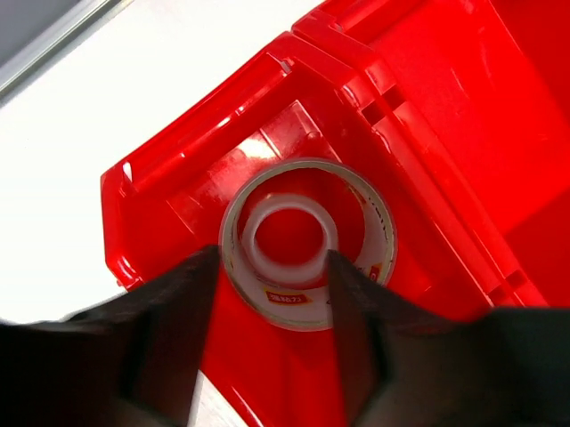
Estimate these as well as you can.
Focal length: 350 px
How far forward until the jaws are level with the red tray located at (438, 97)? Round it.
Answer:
4 in
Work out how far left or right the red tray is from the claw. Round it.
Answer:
4 in right
